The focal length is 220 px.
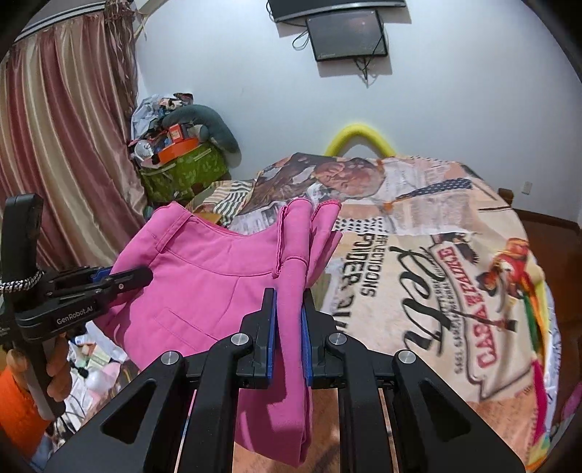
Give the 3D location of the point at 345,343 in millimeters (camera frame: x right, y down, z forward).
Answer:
(22, 38, 75)

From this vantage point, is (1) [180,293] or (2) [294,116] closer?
(1) [180,293]

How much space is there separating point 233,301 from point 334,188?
0.49 metres

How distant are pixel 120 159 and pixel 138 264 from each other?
1768 millimetres

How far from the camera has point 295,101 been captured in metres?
1.18

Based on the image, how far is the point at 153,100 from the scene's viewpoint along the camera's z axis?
1310mm

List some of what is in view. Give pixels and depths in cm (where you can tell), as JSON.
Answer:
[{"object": "printed blanket", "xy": [418, 291], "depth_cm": 28.4}, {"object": "yellow tube", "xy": [357, 130], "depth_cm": 115.3}, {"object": "pants", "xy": [204, 277], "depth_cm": 17.8}, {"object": "curtain", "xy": [62, 146]}]

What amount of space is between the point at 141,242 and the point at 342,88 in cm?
129.9

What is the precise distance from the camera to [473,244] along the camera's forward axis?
0.33 m

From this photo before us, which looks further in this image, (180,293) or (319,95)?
(319,95)

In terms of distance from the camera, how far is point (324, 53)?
33.89 inches

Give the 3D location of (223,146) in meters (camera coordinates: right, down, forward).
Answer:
(-0.447, -0.692, 1.482)

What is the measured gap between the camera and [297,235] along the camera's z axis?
121mm

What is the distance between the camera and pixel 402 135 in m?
1.08

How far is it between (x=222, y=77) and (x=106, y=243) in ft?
4.65

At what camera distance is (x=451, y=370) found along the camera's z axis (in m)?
0.20

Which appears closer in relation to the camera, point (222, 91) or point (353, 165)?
point (353, 165)

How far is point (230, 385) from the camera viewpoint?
0.189 ft
